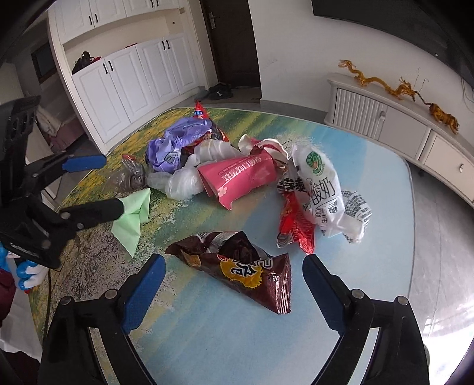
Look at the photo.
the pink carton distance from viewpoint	0.172 m.
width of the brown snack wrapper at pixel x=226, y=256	0.039 m.
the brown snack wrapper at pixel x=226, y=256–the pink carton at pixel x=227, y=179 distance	0.074 m.
